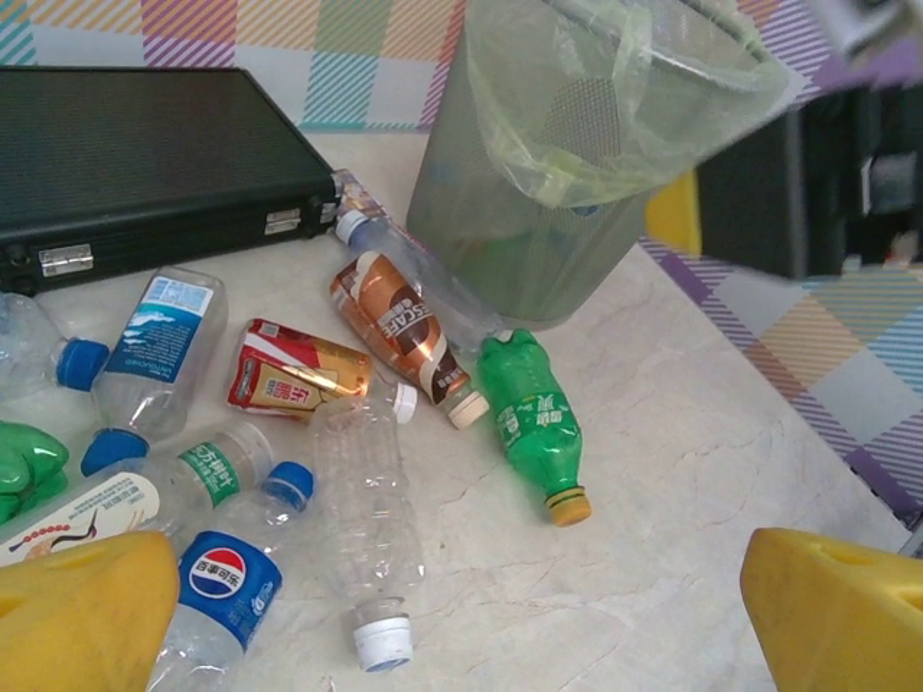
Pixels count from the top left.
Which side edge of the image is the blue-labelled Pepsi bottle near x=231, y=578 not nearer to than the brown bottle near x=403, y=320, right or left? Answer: right
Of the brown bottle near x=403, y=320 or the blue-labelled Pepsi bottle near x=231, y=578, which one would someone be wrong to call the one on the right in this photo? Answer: the blue-labelled Pepsi bottle
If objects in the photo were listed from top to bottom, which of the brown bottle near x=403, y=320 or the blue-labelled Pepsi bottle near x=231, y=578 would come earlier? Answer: the brown bottle
